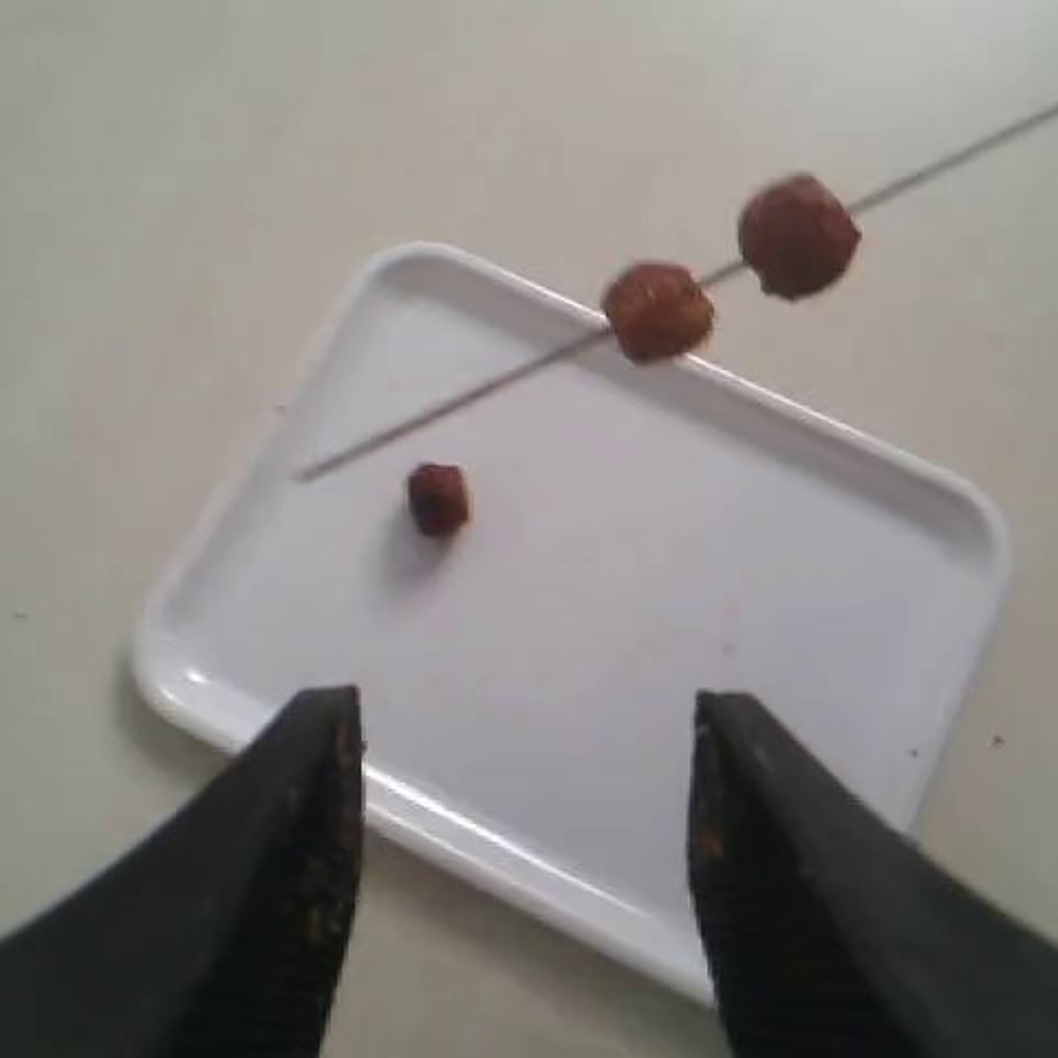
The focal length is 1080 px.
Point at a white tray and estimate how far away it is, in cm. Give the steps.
Pixel: (684, 534)
Endpoints: (265, 444), (923, 788)
Size in the image = sqrt((923 - 265)^2 + (788 - 444)^2) = 742 px
Actual size: about 25.5 cm
Distance from the camera = focal length * actual size / size in the image = 1080 * 25.5 / 742 = 37.1 cm
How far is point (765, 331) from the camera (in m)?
0.41
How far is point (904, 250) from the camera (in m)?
0.42
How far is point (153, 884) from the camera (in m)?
0.08
